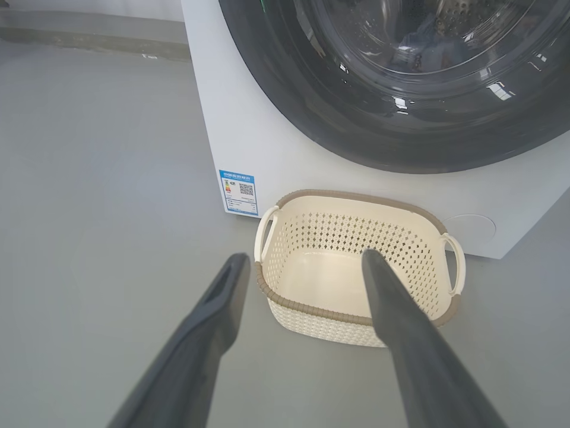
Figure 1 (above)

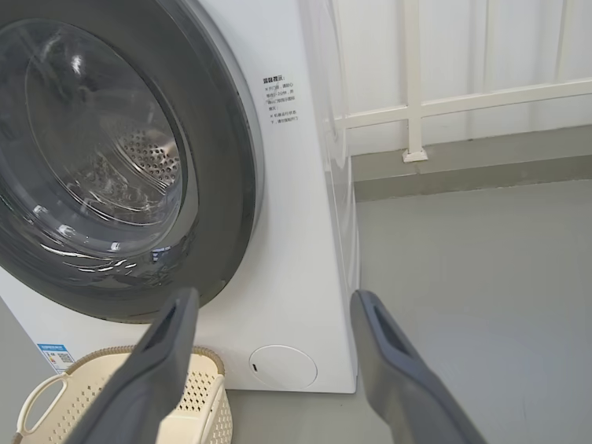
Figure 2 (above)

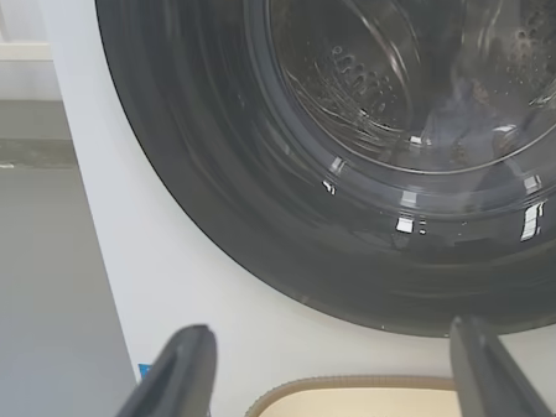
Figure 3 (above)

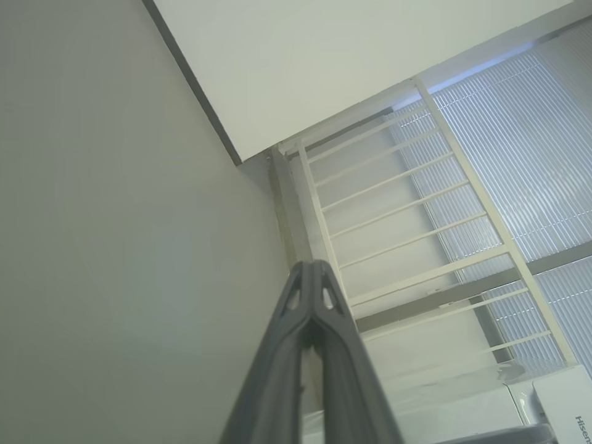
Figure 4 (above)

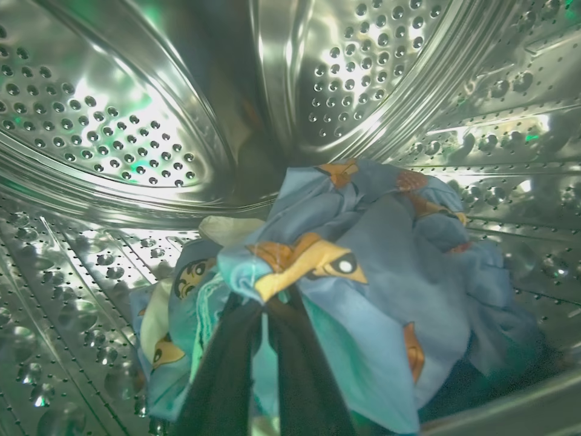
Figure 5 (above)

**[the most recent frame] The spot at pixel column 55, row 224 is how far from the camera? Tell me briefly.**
That's 269 mm.

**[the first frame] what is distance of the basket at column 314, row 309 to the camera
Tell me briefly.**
That's 342 mm.

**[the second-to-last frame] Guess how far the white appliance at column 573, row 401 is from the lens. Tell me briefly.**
Depth: 407 mm.

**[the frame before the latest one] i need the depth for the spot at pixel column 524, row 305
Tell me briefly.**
Depth: 1025 mm.

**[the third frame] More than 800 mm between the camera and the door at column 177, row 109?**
No

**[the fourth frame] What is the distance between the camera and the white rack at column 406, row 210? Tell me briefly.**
It's 1306 mm away.

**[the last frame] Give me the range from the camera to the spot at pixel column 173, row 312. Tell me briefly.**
Roughly 188 mm from the viewpoint.

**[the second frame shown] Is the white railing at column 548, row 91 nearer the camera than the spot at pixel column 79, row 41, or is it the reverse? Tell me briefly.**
Looks like the spot at pixel column 79, row 41.

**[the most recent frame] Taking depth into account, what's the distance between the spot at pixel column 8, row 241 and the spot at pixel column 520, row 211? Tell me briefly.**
About 410 mm.

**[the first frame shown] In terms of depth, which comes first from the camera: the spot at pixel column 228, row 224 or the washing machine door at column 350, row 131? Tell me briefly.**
The washing machine door at column 350, row 131, I think.

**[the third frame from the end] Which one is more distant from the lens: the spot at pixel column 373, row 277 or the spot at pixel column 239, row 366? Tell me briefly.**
The spot at pixel column 239, row 366, it's more distant.

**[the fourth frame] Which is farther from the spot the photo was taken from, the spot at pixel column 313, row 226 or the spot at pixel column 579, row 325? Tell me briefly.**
The spot at pixel column 313, row 226.

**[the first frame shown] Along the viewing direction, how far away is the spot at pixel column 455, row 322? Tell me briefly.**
It's about 460 mm away.

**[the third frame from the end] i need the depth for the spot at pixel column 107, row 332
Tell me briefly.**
Around 827 mm.

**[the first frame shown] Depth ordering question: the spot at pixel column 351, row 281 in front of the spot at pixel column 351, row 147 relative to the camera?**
No

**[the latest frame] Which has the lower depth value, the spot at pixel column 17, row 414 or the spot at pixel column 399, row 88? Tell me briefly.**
The spot at pixel column 17, row 414 is the nearer one.

